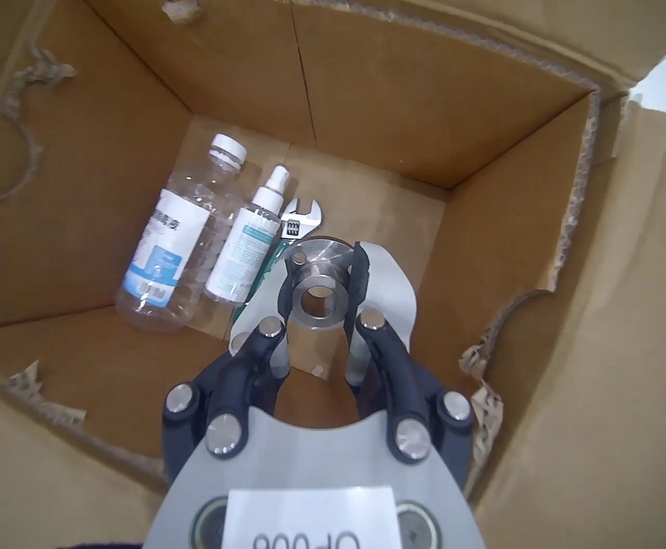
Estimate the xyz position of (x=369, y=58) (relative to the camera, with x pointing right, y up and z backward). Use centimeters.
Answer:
(2.3, 10.5, -12.3)

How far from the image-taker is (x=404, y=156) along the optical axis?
20.8 cm

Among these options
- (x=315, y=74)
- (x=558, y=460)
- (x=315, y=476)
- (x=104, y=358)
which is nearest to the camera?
(x=315, y=476)

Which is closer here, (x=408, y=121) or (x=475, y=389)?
(x=475, y=389)

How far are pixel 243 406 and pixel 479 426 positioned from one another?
9.6 centimetres

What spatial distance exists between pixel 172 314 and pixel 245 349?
0.553ft

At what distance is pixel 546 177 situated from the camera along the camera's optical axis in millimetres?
112

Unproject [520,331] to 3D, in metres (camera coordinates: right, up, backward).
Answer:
(0.085, -0.029, -0.103)

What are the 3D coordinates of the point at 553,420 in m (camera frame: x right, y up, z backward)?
(0.089, -0.061, -0.087)

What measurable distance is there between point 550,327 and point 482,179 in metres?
0.13

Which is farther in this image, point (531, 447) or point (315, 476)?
point (531, 447)

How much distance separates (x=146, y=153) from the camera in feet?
0.74

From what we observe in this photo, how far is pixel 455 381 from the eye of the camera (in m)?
0.13

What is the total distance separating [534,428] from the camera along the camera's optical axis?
8.8 centimetres

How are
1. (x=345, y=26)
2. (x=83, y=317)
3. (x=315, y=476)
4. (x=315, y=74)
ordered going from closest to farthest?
(x=315, y=476)
(x=345, y=26)
(x=315, y=74)
(x=83, y=317)

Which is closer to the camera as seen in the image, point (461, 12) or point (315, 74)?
point (461, 12)

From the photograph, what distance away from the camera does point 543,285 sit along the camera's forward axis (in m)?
0.10

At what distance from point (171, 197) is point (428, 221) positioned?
227 millimetres

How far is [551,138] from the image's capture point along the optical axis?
0.11m

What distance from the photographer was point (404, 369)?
71 millimetres

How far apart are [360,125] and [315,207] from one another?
0.09m

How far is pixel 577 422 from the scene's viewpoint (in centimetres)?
8.6

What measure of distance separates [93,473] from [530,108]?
0.27 meters
